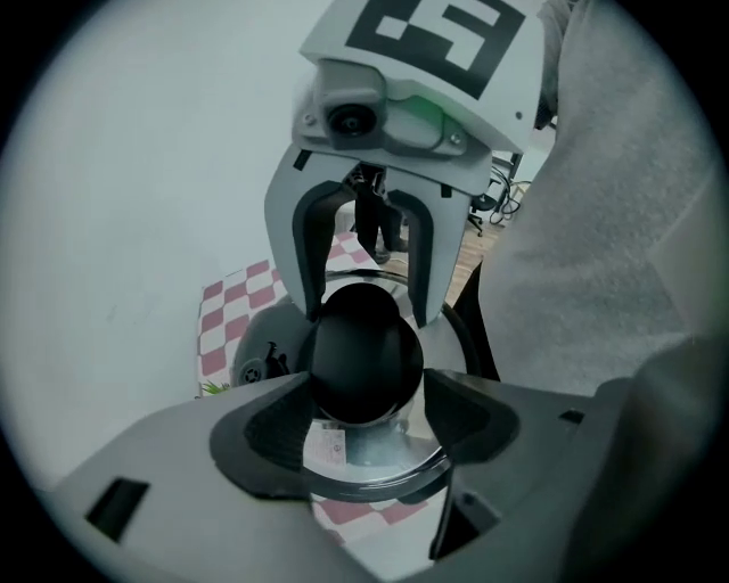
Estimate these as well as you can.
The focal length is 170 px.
Query: Please compute the straight-line distance between the round black knob located at (366, 350) and the spot at (302, 241). In cm, please. Use a full sentence. Don't guess: give "absent" if it isn't shown.
Result: The Euclidean distance from the round black knob located at (366, 350) to the spot at (302, 241) measures 8.0 centimetres.
Query: What's the distance from my viewpoint to the spot at (420, 284), in cm? Use a full sentence.
Result: From the viewpoint of this photo, the spot at (420, 284) is 11.3 centimetres away.
Query: Roughly how much farther back than the spot at (288, 205) is the spot at (464, 262), in cm? Use a full sentence.
Result: The camera's distance to the spot at (464, 262) is greater than its distance to the spot at (288, 205) by 172.1 centimetres.
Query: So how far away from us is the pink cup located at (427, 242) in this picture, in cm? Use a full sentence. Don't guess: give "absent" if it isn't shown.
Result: absent
